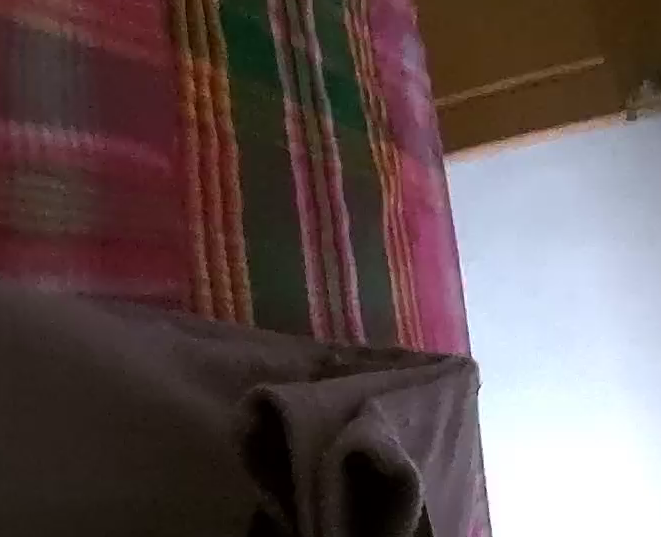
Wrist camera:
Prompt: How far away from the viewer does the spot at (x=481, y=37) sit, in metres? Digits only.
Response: 1.44

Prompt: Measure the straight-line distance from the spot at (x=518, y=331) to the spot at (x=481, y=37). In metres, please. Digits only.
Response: 0.75

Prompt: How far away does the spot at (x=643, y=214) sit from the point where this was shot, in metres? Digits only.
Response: 1.34

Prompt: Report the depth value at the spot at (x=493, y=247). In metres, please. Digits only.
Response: 1.54

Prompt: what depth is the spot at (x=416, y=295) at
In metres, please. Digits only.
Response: 0.35

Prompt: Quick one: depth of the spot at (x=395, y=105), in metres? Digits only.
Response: 0.38

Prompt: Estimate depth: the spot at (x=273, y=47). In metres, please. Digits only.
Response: 0.27

